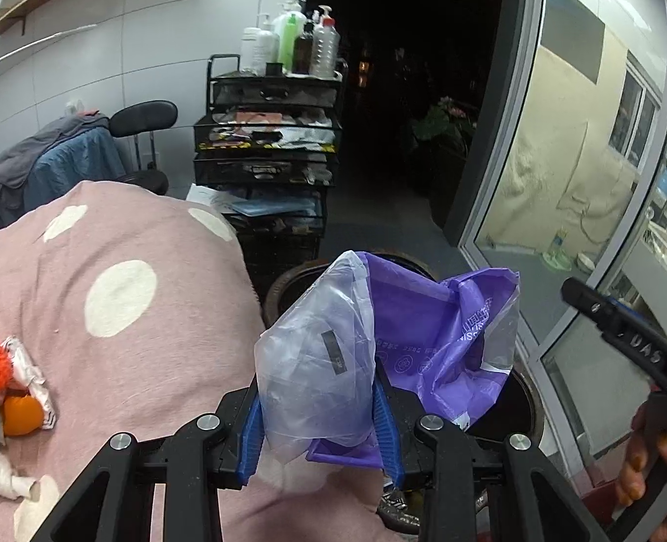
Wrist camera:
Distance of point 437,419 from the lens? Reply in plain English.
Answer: The z-distance from the camera to point 437,419 is 2.9 inches.
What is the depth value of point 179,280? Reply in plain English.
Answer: Along the camera's viewing axis, point 179,280 is 8.4 inches out.
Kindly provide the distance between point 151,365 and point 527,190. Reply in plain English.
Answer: Between point 151,365 and point 527,190, the distance is 71.9 inches.
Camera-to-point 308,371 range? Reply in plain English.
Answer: The distance between the camera and point 308,371 comes out to 3.5 inches.
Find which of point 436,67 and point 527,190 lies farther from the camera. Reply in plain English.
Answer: From the camera's viewpoint, the farther of point 436,67 and point 527,190 is point 436,67.
